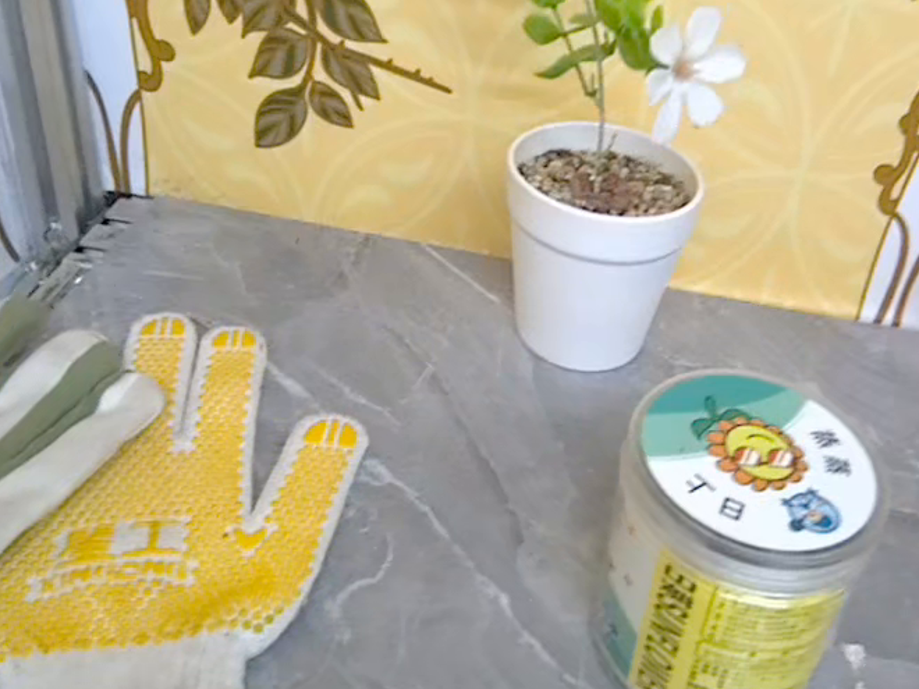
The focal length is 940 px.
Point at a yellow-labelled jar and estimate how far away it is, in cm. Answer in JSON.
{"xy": [747, 521], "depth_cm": 26.4}
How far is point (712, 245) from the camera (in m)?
0.526
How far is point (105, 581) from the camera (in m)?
0.306
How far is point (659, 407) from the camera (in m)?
0.298
